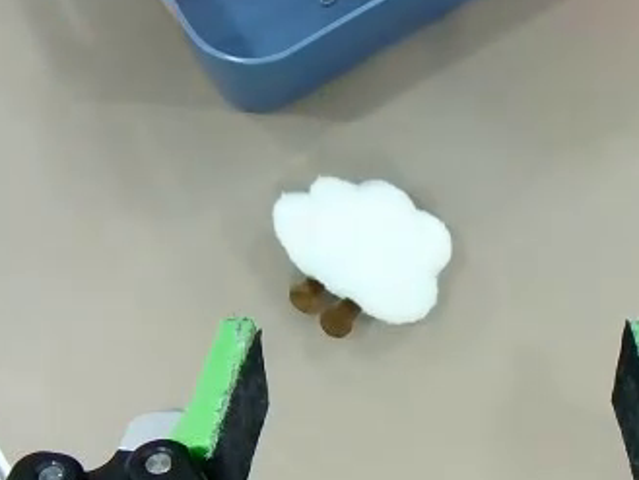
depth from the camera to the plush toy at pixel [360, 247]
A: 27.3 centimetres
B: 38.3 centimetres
B
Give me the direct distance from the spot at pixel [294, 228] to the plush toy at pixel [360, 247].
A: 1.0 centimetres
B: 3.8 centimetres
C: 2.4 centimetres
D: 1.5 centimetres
B
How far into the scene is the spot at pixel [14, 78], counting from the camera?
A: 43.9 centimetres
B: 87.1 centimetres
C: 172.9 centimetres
A
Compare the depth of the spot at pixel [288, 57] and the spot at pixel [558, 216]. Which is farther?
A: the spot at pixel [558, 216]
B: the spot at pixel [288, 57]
A
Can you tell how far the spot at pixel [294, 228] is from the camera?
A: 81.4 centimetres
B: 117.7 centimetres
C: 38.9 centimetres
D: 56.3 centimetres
C
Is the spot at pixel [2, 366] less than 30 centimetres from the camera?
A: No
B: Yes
A
